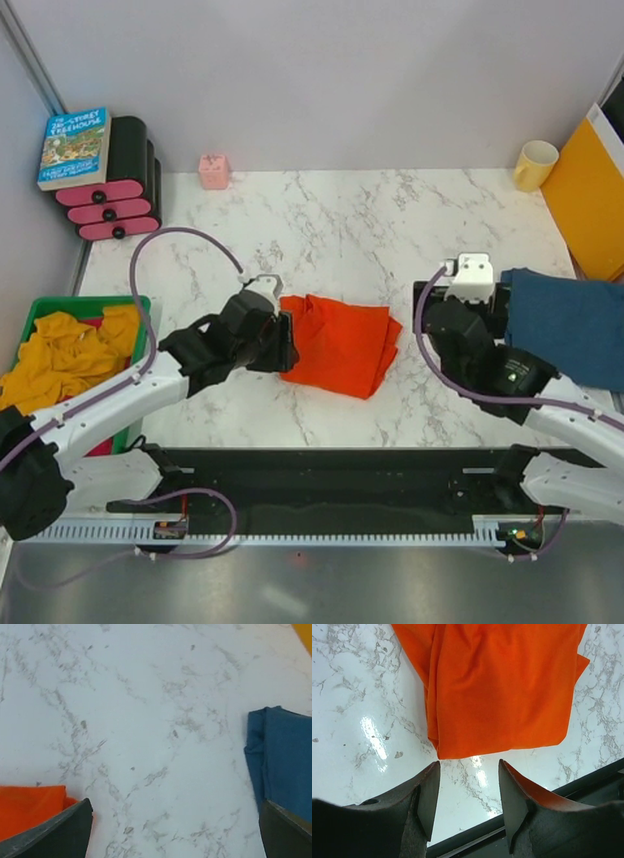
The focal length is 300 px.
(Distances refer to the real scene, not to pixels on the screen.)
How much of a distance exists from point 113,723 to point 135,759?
6.4cm

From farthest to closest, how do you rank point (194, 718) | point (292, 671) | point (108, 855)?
point (292, 671), point (194, 718), point (108, 855)

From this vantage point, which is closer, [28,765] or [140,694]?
[28,765]

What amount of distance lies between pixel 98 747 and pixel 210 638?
0.28m

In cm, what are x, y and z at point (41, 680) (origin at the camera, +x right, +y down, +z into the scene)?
(-16.8, -8.8, 45.8)

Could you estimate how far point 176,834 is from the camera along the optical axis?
13.96 inches

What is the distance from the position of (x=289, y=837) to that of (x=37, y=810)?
0.924ft

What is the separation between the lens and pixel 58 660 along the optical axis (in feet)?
1.57

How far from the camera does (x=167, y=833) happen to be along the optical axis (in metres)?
0.35

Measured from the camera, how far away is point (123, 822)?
359 mm

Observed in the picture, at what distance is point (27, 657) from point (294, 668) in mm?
436

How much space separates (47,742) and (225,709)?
0.26 metres

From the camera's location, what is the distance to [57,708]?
1.428ft

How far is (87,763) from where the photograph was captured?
0.40m

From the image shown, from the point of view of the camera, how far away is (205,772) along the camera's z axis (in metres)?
0.40

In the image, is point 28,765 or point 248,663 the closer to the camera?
point 28,765

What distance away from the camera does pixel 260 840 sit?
35.5 cm

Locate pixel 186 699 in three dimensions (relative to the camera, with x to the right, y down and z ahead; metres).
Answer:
(0.048, -0.062, 0.458)

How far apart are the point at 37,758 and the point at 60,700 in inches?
3.71

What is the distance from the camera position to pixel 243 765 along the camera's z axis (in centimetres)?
40.8

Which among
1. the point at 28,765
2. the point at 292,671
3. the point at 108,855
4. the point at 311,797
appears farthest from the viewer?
the point at 292,671

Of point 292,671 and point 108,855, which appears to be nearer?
point 108,855

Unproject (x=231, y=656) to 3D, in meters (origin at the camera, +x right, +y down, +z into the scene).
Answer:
(0.130, -0.142, 0.509)
